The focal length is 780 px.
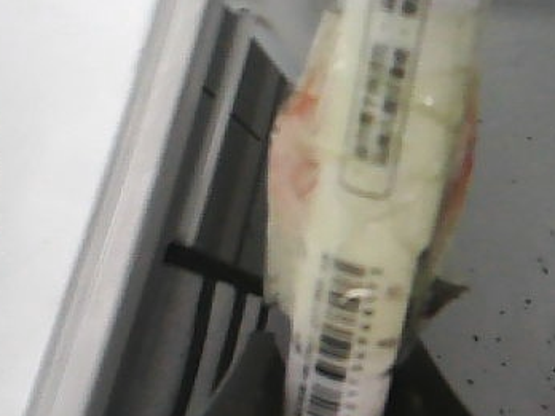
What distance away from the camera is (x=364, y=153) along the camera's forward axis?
0.291ft

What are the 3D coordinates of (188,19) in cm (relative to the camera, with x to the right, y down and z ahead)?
(-3.4, -7.2, 29.9)

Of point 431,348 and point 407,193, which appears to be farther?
point 431,348

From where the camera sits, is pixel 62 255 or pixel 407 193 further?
pixel 62 255

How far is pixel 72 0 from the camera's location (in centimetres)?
27.6

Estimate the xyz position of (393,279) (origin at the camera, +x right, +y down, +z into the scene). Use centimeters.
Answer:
(1.4, 0.9, 9.4)

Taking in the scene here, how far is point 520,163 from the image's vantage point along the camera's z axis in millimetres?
1071

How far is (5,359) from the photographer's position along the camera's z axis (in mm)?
266

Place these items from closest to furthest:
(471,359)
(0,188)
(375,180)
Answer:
(375,180)
(0,188)
(471,359)

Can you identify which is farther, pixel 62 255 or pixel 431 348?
pixel 431 348

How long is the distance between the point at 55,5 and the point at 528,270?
0.871m

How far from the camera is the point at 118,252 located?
0.933 ft

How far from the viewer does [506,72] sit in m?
1.113

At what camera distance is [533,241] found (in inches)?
40.74

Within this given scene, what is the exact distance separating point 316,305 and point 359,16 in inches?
1.38

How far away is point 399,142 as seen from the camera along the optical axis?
0.288ft

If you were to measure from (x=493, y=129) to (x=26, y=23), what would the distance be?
918mm

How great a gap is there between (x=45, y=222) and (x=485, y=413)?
84.2cm

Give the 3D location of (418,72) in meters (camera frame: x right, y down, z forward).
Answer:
(0.016, -0.015, 0.085)

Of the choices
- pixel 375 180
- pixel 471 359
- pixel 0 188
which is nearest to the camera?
pixel 375 180

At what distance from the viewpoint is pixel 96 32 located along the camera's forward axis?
0.923ft

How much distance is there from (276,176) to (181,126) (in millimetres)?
227

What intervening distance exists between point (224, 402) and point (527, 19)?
1.136 m
